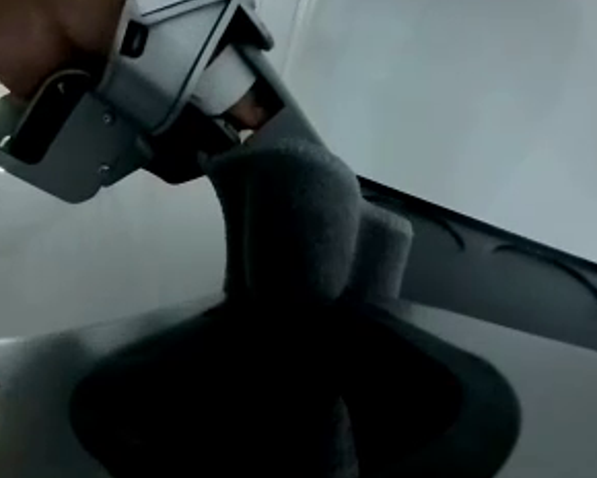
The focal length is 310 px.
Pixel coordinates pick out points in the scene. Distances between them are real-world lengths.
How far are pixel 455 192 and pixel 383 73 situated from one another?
0.628ft

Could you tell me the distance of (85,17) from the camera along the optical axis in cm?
7.5

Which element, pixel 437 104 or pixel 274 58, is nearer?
pixel 437 104

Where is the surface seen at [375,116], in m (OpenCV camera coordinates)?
(0.110, -0.166, 0.401)

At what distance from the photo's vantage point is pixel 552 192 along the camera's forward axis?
254 millimetres

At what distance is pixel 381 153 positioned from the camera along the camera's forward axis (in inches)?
15.86

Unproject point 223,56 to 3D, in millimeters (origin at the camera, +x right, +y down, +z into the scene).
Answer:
(-30, -70, 105)

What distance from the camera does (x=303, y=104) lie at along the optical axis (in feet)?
1.716

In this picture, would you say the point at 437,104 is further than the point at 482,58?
Yes

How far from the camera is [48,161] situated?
10.4cm

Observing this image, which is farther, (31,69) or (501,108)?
(501,108)

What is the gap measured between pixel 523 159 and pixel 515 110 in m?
0.052

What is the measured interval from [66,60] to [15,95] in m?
0.036

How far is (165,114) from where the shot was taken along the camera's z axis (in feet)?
0.325

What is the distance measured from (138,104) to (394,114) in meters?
0.358

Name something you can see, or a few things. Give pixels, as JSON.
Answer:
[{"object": "cloth", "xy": [291, 219]}, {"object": "box", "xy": [538, 283]}]

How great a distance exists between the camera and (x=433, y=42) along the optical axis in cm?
31.1

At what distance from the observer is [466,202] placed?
32.5 cm
